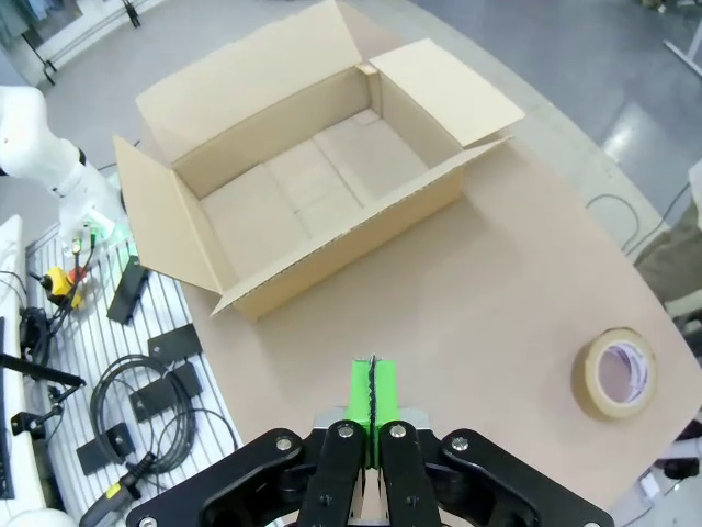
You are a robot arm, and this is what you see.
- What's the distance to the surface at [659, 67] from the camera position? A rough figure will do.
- 187 cm.
